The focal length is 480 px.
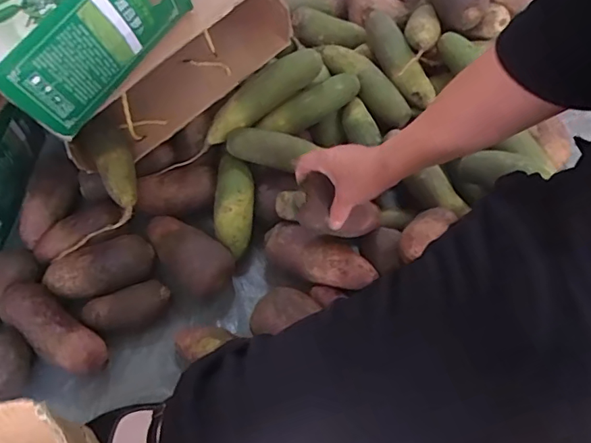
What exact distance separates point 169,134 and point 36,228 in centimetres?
25.8

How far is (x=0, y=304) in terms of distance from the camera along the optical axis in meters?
0.63

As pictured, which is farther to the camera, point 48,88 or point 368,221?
point 368,221

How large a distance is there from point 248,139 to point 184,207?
0.15 meters

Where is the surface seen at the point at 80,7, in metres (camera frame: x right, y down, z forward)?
(-0.247, -0.246, 0.541)

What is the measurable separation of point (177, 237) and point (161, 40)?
0.28 metres

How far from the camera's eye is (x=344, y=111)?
804mm

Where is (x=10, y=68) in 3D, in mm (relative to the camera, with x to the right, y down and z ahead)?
(-320, -172, 522)

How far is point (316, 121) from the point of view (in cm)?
80.4

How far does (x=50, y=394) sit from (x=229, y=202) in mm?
358

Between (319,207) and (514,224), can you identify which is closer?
(514,224)

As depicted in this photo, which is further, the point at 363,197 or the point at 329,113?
the point at 329,113

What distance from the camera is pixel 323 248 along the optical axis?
685 millimetres

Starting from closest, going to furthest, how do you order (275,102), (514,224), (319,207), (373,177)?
1. (514,224)
2. (373,177)
3. (319,207)
4. (275,102)

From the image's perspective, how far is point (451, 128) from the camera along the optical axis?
471mm

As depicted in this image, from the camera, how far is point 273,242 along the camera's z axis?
711 mm

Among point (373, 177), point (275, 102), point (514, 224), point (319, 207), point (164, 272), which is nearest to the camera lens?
point (514, 224)

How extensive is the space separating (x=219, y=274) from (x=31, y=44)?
0.37 metres

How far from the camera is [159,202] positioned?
772mm

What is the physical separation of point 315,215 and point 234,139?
0.653ft

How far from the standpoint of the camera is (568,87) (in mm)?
394

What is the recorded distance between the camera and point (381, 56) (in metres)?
0.86

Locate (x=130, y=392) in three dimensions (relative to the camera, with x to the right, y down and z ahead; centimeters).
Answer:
(-22.4, 23.1, 64.1)
